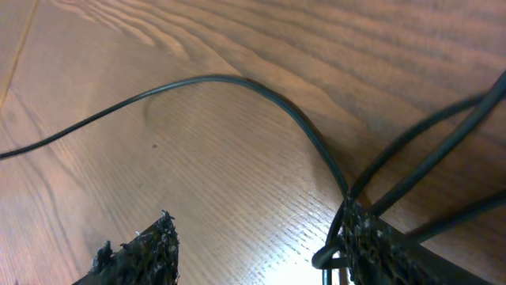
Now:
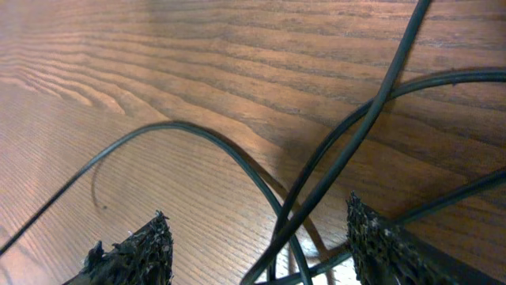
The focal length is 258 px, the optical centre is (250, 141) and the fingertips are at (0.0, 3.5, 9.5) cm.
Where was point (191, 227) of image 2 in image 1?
[244, 181]
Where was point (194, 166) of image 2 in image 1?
[257, 123]
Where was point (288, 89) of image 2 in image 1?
[380, 63]
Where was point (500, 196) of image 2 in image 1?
out of view
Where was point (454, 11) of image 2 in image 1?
out of view
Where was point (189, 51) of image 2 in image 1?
[272, 6]
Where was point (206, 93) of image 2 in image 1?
[285, 53]
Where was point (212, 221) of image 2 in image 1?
[268, 178]
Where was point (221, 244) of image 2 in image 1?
[274, 201]
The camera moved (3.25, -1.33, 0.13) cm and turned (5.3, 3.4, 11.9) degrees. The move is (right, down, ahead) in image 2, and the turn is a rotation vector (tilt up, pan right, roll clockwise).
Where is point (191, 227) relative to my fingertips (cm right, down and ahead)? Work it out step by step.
Match in image 1: (244, 181)
Lens distortion: small
Without the rotation = (244, 181) rotated by (-5.3, -3.4, -11.9) degrees = (240, 208)
Parallax in x = 240 - 191 = 49 px
Pixels from centre = 240 - 250 = -10 px
Depth = (focal length * move right - pixels from centre * move ahead) / parallax = (258 * 3.25 - (-10) * 0.13) / 49 = (838.5 - (-1.3)) / 49 = 839.8 / 49 = 17.1 cm
Right of the camera = (x - centre x) * depth / focal length = (191 - 250) * 17.1 / 258 = -3.9 cm
Down from the camera = (y - centre y) * depth / focal length = (227 - 141) * 17.1 / 258 = 5.7 cm
Offset = (right, down, depth) - fingertips = (-3.9, 5.7, 17.1) - (0.0, 3.5, 9.5) = (-3.9, 2.2, 7.6) cm
Between the fingers? no
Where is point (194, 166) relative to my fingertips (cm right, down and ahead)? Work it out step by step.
Match in image 1: (257, 123)
Lens distortion: small
Without the rotation = (257, 123) rotated by (-5.3, -3.4, -11.9) degrees = (240, 147)
Parallax in x = 240 - 194 = 46 px
Pixels from centre = 240 - 250 = -10 px
Depth = (focal length * move right - pixels from centre * move ahead) / parallax = (258 * 3.25 - (-10) * 0.13) / 46 = (838.5 - (-1.3)) / 46 = 839.8 / 46 = 18.3 cm
Right of the camera = (x - centre x) * depth / focal length = (194 - 250) * 18.3 / 258 = -4.0 cm
Down from the camera = (y - centre y) * depth / focal length = (166 - 141) * 18.3 / 258 = 1.8 cm
Offset = (right, down, depth) - fingertips = (-4.0, 1.8, 18.3) - (0.0, 3.5, 9.5) = (-4.0, -1.7, 8.8) cm
Between the fingers? no
